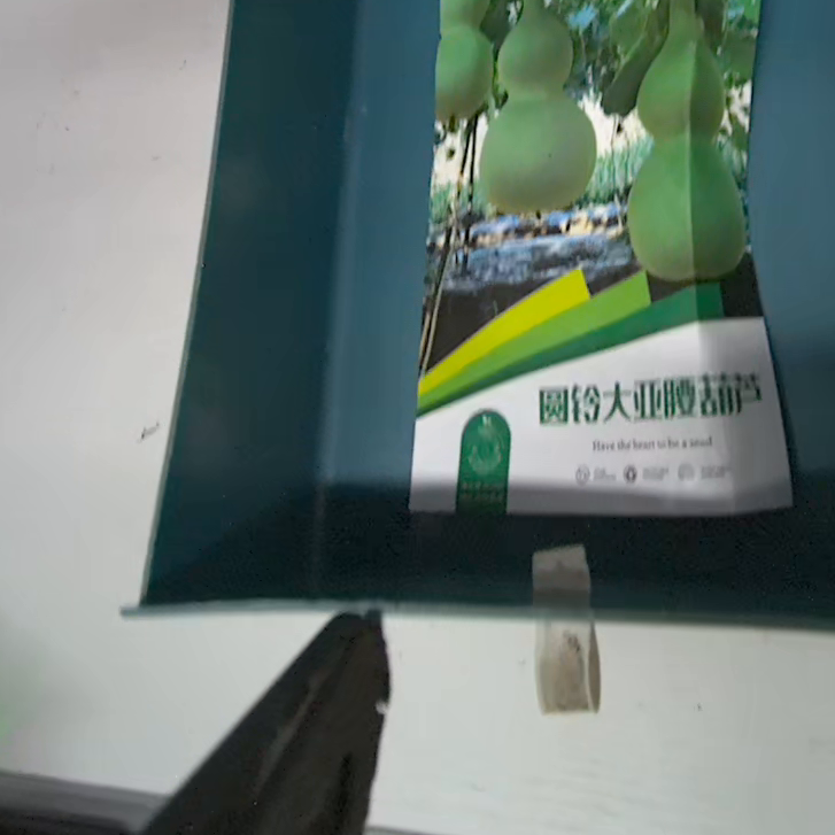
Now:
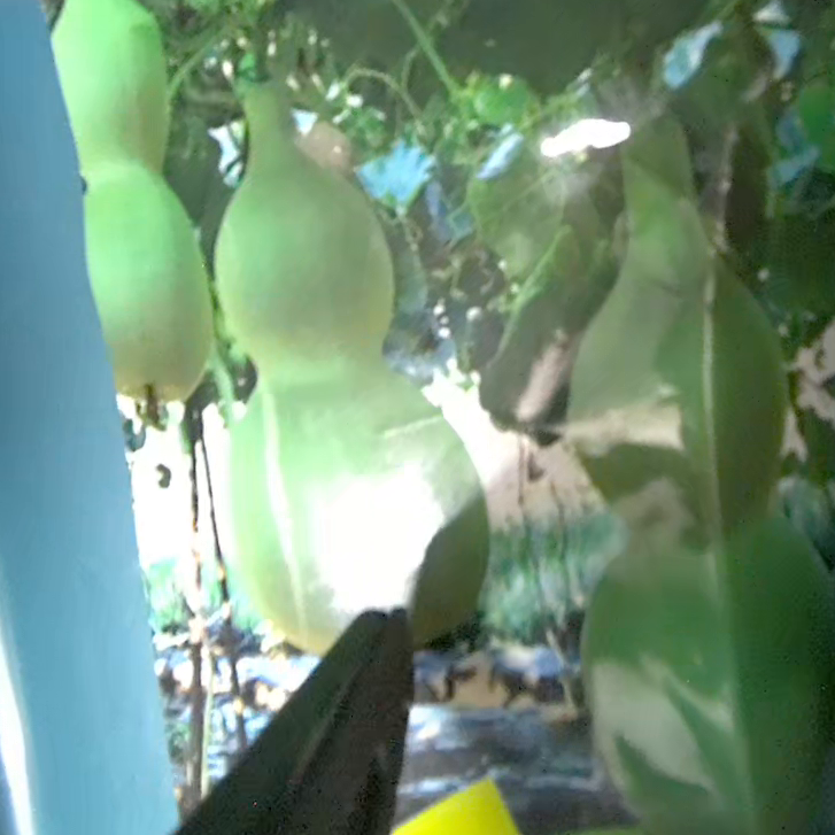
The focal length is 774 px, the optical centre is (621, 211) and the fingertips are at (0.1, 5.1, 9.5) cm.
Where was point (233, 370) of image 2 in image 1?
[497, 97]
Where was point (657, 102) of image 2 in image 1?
out of view
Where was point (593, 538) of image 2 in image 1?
[639, 151]
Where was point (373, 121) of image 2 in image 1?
out of view
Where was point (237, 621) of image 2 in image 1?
[473, 210]
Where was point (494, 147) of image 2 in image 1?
[622, 4]
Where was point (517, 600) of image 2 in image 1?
[604, 184]
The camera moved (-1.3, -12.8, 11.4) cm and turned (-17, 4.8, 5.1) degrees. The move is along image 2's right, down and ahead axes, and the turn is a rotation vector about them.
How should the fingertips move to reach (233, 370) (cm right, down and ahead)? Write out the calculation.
Same point in image 1: (497, 97)
Lens distortion: small
Corrected for the turn = (497, 97) rotated by (17, -4.8, -5.1) degrees = (392, -144)
Shift in y = -144 - 370 = -514 px
Pixels from centre = -144 - 211 = -355 px
Depth = (focal length · move down - pixels from centre · move ahead) / shift = (774 · (-12.8) - (-355) · 11.4) / (-514) = (-9907.2 - (-4047)) / (-514) = -5860.2 / (-514) = 11.4 cm
Right of the camera = (x - centre x) · depth / focal length = (233 - 621) · 11.4 / 774 = -5.7 cm
Down from the camera = (y - centre y) · depth / focal length = (370 - 211) · 11.4 / 774 = 2.3 cm
From the fingertips = (right, down, depth) - fingertips = (-5.7, 2.3, 11.4) - (0.1, 5.1, 9.5) = (-5.8, -2.8, 1.9) cm
Would closing now pinch that exact spot? no
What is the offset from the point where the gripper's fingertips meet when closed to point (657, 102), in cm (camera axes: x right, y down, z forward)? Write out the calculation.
Same point in image 1: out of view, so can't triangulate
Depth ≈ 8.9 cm
Right of the camera = (x - centre x) · depth / focal length = (657 - 621) · 8.9 / 774 = 0.4 cm
Down from the camera = (y - centre y) · depth / focal length = (102 - 211) · 8.9 / 774 = -1.3 cm
From the fingertips = (right, down, depth) - fingertips = (0.4, -1.3, 8.9) - (0.1, 5.1, 9.5) = (0.3, -6.4, -0.6) cm
Would closing now pinch that exact spot? no
